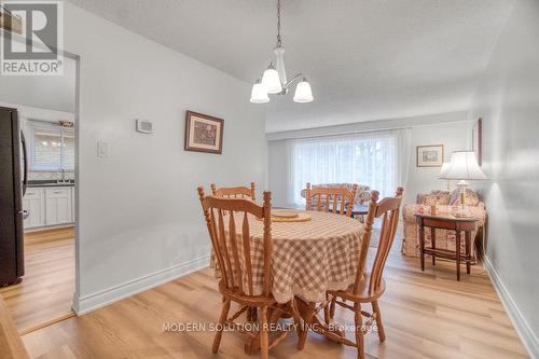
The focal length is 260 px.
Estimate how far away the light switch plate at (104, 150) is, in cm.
203.5
